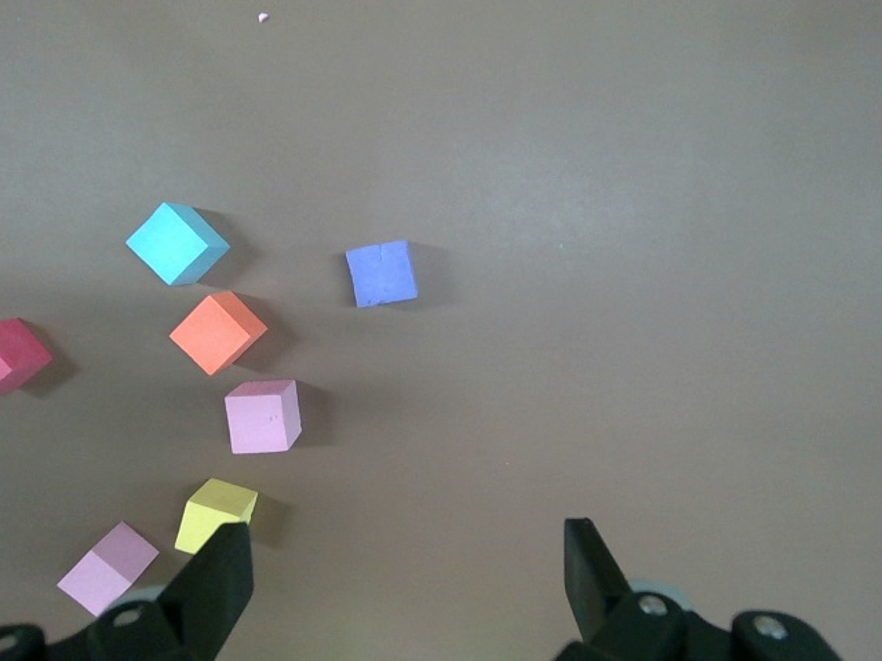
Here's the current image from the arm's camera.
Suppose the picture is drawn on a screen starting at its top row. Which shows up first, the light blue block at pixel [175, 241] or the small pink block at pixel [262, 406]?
the light blue block

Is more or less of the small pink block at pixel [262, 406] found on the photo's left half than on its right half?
more

